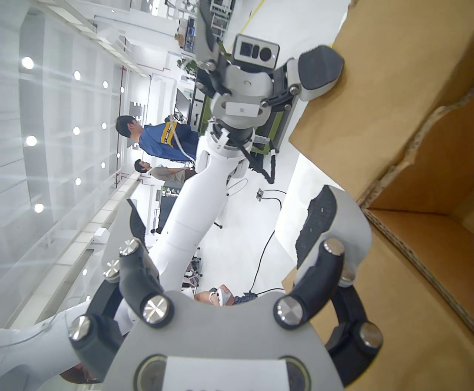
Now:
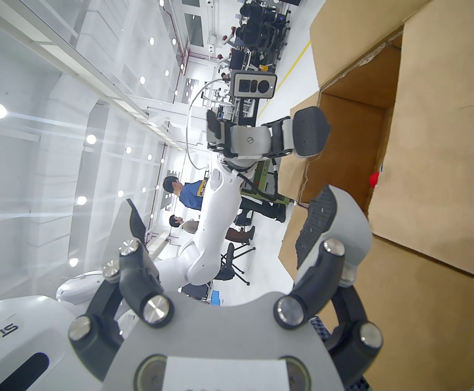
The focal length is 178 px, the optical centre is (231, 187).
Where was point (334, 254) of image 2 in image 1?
on the gripper
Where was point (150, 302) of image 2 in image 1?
on the gripper
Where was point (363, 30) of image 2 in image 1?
out of view
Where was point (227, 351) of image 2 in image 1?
on the gripper
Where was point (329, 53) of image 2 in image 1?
out of view
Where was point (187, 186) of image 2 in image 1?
[148, 129]
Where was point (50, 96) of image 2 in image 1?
out of view
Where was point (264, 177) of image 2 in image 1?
hidden
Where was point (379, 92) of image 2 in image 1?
out of view
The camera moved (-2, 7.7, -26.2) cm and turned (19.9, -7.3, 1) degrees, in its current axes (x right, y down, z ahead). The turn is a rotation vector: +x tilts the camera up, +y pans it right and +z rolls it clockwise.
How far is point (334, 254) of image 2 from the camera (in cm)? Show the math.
Match in image 1: it moves with the camera, so can't triangulate
Depth by eye ~ 6.8 cm
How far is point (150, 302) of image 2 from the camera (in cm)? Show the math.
Match in image 1: it moves with the camera, so can't triangulate
Depth by eye ~ 5.6 cm
